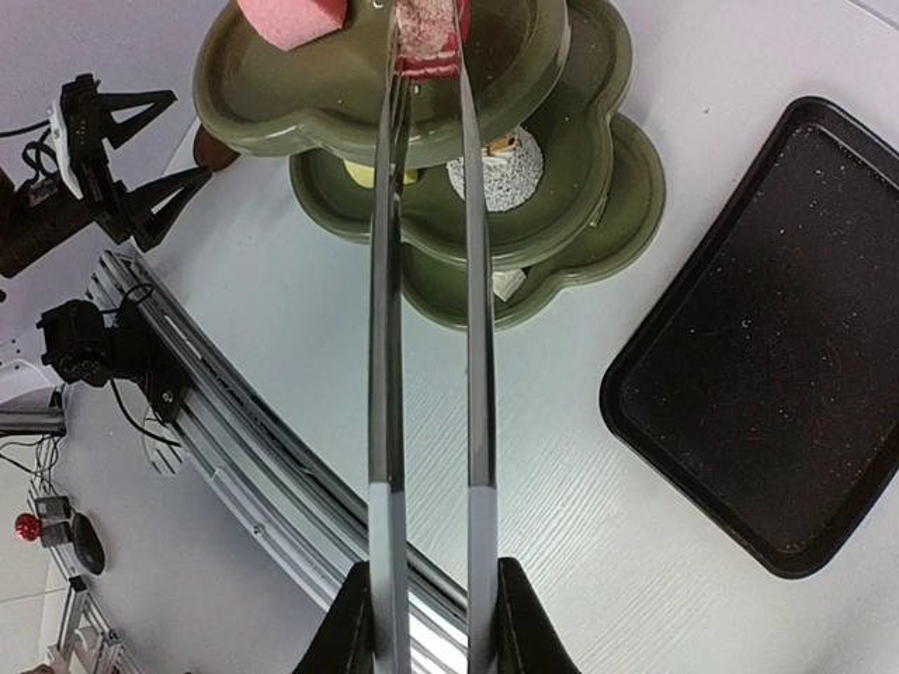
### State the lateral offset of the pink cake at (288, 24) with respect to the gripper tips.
left 6.3 cm

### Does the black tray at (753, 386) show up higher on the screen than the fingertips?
yes

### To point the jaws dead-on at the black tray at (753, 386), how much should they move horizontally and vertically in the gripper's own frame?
right 24.4 cm, then down 8.6 cm

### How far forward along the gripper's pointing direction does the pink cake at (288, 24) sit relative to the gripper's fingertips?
around 15.5 cm

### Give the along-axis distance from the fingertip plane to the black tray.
around 20.4 cm

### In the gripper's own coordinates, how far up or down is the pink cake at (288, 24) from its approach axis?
up 13.3 cm

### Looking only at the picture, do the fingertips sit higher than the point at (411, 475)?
no

